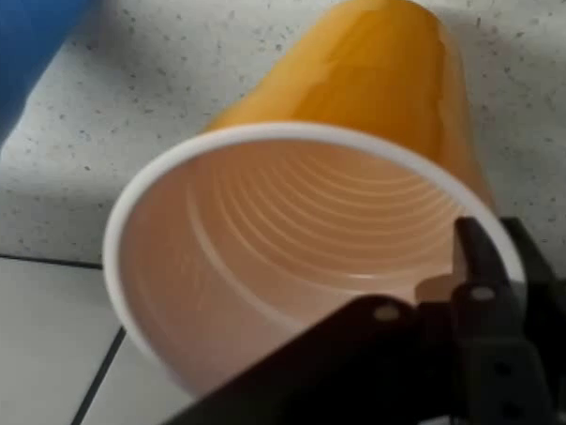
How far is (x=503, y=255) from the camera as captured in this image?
13.5 cm

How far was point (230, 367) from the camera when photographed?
181 millimetres

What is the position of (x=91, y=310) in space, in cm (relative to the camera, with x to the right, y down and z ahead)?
(-10.1, 5.2, 38.2)

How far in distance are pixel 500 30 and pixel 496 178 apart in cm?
7.4

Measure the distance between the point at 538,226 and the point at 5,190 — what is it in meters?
0.28

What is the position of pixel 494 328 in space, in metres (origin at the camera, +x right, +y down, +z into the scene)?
(0.034, 0.019, 0.108)

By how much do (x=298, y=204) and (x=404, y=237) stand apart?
35 millimetres

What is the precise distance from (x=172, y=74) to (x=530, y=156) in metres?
0.17

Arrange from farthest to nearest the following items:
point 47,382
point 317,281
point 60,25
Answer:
point 47,382, point 60,25, point 317,281

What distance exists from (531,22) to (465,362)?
205mm

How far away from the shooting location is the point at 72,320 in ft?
1.24

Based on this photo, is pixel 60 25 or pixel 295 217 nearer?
pixel 295 217

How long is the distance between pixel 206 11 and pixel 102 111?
0.257 ft

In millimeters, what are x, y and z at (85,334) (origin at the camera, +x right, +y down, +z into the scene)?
(-100, 62, 370)

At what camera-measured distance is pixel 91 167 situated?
1.180 ft

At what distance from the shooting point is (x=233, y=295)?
19.2cm

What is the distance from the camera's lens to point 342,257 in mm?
209

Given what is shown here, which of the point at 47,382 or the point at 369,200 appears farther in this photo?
the point at 47,382

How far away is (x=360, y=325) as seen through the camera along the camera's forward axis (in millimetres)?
115

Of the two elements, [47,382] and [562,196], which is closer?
[562,196]

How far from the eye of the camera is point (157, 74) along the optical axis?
31.5 cm

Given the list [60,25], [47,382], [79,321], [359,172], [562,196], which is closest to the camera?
[359,172]

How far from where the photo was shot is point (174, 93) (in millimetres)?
320
